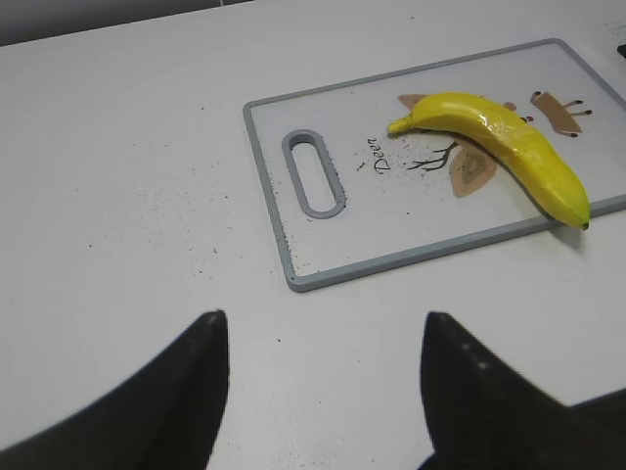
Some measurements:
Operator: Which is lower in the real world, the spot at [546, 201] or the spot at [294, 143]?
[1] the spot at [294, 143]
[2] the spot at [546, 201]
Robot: 1
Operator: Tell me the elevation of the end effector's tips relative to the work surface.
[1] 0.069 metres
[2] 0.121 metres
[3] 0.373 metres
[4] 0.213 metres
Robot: 4
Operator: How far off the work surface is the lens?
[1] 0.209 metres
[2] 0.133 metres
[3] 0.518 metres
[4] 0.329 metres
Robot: 4
